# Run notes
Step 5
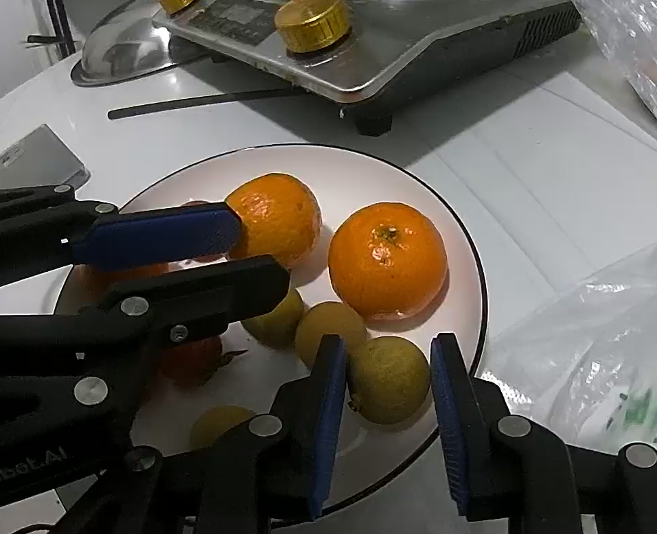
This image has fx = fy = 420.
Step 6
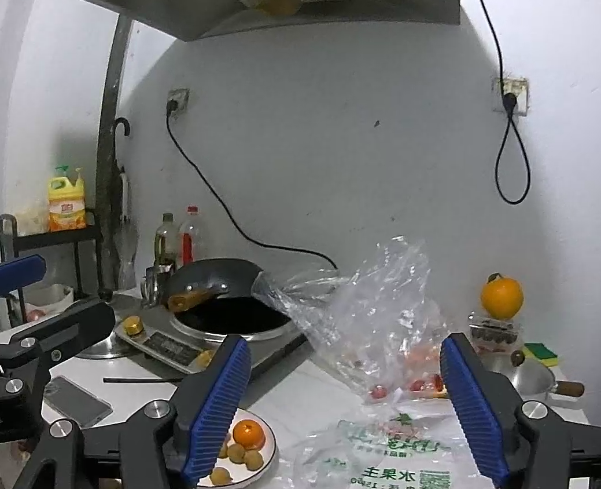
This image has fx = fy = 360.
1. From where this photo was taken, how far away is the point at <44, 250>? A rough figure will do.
1.10 m
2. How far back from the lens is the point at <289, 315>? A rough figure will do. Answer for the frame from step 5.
0.15 m
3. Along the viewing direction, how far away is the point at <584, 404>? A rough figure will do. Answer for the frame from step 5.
0.13 m
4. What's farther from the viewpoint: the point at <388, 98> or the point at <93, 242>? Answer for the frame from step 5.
the point at <388, 98>
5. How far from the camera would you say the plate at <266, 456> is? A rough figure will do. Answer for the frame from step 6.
0.41 m
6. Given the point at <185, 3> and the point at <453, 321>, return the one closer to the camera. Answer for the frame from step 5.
the point at <453, 321>
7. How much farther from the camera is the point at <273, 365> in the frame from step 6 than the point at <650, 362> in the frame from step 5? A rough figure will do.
0.56 m
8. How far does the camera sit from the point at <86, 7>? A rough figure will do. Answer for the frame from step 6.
1.01 m
